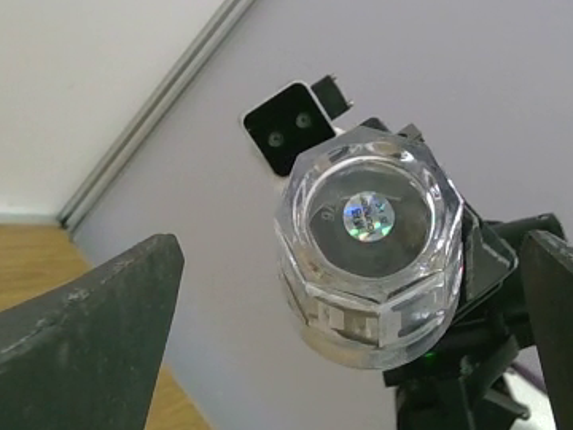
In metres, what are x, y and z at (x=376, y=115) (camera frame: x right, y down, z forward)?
(0.124, -0.137, 0.841)

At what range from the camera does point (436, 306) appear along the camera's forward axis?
0.581ft

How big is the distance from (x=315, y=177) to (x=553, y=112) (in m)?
0.67

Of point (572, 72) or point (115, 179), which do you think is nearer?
point (572, 72)

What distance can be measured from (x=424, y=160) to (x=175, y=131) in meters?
0.84

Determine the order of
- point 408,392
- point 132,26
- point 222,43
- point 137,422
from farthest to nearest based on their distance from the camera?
point 222,43 > point 132,26 > point 408,392 > point 137,422

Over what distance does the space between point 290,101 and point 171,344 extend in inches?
26.88

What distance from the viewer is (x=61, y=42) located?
0.79 meters

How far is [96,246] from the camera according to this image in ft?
3.38

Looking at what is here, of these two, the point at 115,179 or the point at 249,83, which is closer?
the point at 249,83

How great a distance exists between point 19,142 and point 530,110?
675 mm

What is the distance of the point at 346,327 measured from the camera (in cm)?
17.3

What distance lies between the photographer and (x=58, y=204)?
3.346ft

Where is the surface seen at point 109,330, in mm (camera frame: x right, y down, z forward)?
(-31, 20, 115)

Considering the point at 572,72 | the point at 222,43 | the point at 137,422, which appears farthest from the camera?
the point at 222,43

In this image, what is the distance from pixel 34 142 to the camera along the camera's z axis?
0.89 meters

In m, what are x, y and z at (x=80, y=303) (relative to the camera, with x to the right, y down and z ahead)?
(-0.033, 0.014, 0.107)

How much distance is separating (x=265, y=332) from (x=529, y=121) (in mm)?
460

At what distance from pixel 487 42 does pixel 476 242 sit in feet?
1.97

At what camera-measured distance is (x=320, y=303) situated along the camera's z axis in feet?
0.56

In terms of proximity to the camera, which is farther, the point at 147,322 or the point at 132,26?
the point at 132,26

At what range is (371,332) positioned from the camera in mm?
174

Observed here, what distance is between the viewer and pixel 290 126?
0.34 metres
